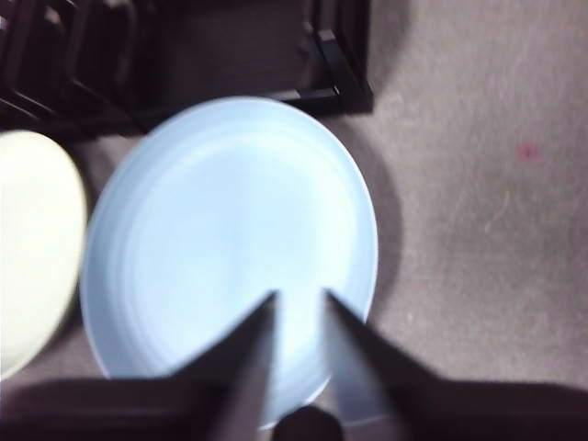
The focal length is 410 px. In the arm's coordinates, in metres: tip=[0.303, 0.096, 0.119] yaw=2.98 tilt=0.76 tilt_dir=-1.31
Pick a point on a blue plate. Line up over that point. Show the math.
Blue plate: pixel (242, 201)
Going straight down, the gripper lands at: (370, 322)
Gap right in the image ~ -0.083 m
Gap up in the image ~ 0.081 m
Image right, in the arm's axes = (cos(yaw), sin(yaw)) = (cos(2.98), sin(2.98)) = (-0.987, 0.161)
Image up, in the arm's axes = (-sin(yaw), cos(yaw)) = (-0.161, -0.987)
Move = gap right * image right + gap up * image up = -0.083 * (-0.987, 0.161) + 0.081 * (-0.161, -0.987) = (0.069, -0.093) m
Goal = tip + move = (0.303, 0.096) + (0.069, -0.093) = (0.372, 0.003) m
Length of the move = sqrt(0.069**2 + (-0.093)**2) = 0.116 m
Lined up to begin with (within 0.02 m)? 0.116 >= 0.02, so no
